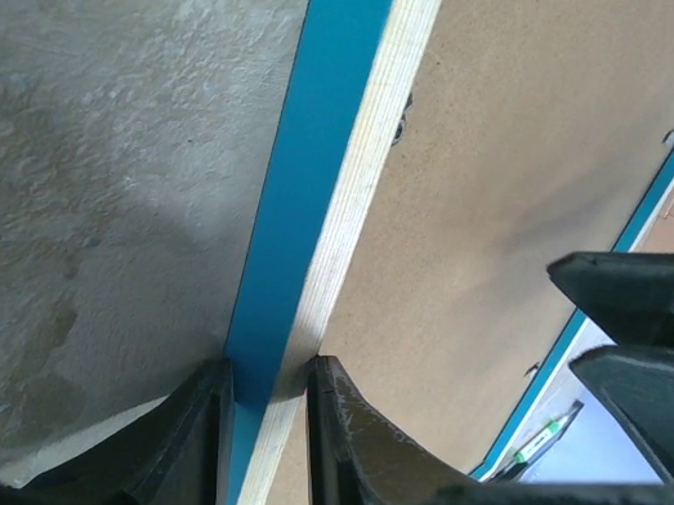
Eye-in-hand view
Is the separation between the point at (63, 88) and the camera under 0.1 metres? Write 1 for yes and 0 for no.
1

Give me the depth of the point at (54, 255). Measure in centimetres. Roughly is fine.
10 centimetres

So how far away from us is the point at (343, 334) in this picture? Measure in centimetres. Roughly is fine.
18 centimetres

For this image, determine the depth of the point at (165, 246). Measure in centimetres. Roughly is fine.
11 centimetres

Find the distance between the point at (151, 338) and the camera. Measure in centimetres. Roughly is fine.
12 centimetres

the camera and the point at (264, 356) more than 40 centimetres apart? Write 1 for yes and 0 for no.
0

